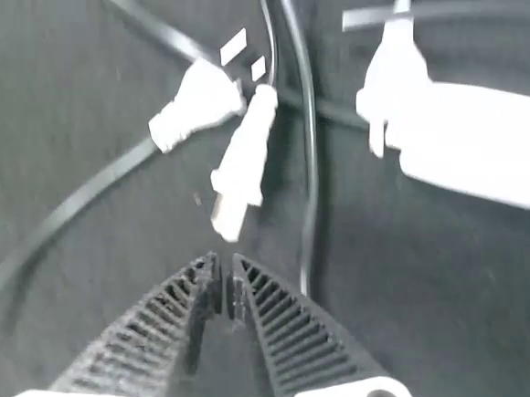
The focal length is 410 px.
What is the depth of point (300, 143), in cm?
16.3
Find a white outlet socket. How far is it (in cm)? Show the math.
Position in the image: (481, 137)
Endpoints: (464, 194), (487, 88)
Size in pixels = sqrt((487 - 464)^2 + (194 - 88)^2) = 108 px
True size ≈ 3.5 cm
Depth = focal length * true size / size in pixels = 410 * 3.5 / 108 = 13.3 cm
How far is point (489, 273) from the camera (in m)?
0.147
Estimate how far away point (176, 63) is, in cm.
17.4
